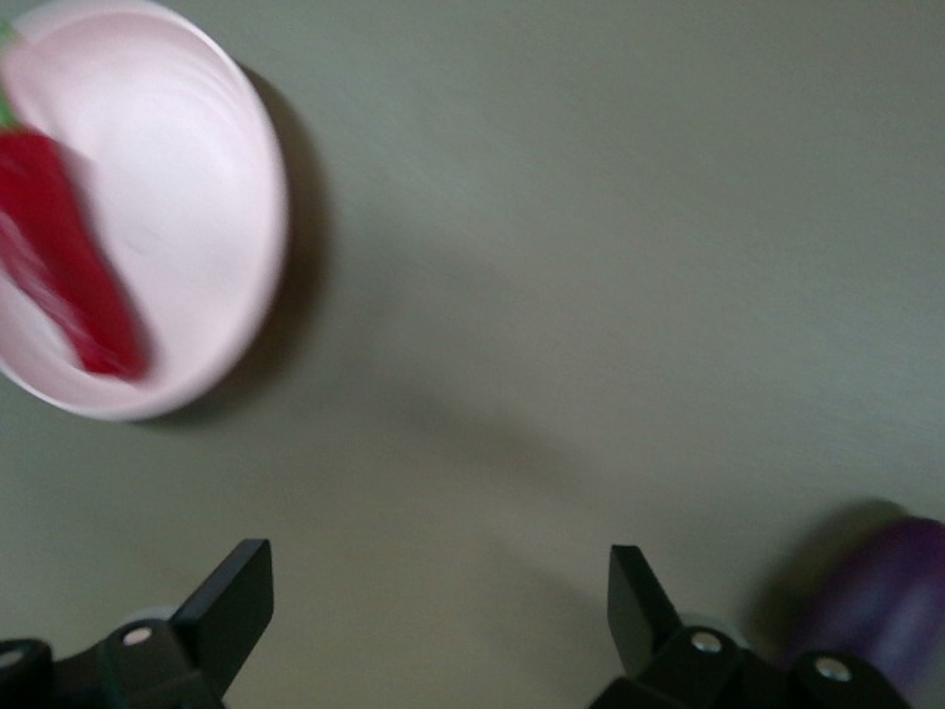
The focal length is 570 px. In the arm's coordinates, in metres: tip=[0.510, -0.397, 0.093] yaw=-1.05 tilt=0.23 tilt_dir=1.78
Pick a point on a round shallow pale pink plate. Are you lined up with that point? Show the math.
Round shallow pale pink plate: pixel (163, 126)
Where the gripper would land: (501, 495)
Offset right in the picture ≈ -0.168 m
Offset up in the picture ≈ 0.181 m
Picture right, in the arm's axes = (cos(yaw), sin(yaw)) = (cos(-1.05), sin(-1.05)) = (0.498, -0.867)
Picture up, in the arm's axes = (-sin(yaw), cos(yaw)) = (0.867, 0.498)
Move = offset right · picture right + offset up · picture up = -0.168 · (0.498, -0.867) + 0.181 · (0.867, 0.498) = (0.073, 0.236) m
Goal = tip + move = (0.510, -0.397) + (0.073, 0.236) = (0.583, -0.161) m
Distance to move = √(0.073² + 0.236²) = 0.247 m
Lined up (within 0.02 m)? 0.247 ≥ 0.02, so no
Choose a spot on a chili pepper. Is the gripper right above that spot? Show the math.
Chili pepper: pixel (50, 257)
Where the gripper would land: (501, 495)
Offset right in the picture ≈ -0.209 m
Offset up in the picture ≈ 0.113 m
Picture right, in the arm's axes = (cos(yaw), sin(yaw)) = (cos(-1.05), sin(-1.05)) = (0.498, -0.867)
Picture up, in the arm's axes = (-sin(yaw), cos(yaw)) = (0.867, 0.498)
Move = offset right · picture right + offset up · picture up = -0.209 · (0.498, -0.867) + 0.113 · (0.867, 0.498) = (-0.006, 0.237) m
Goal = tip + move = (0.510, -0.397) + (-0.006, 0.237) = (0.504, -0.160) m
Distance to move = √((-0.006)² + 0.237²) = 0.237 m
Lined up (within 0.02 m)? 0.237 ≥ 0.02, so no
